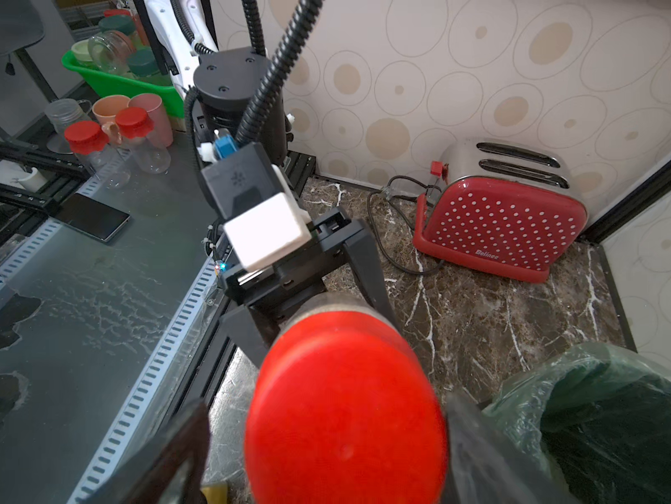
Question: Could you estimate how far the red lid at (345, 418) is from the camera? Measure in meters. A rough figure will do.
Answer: That's 0.08 meters.

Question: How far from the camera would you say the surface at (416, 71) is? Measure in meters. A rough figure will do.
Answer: I'd say 0.55 meters.

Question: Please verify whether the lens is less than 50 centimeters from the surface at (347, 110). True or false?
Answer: False

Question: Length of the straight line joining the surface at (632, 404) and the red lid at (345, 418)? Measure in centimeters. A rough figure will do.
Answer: Straight line: 39 centimeters.

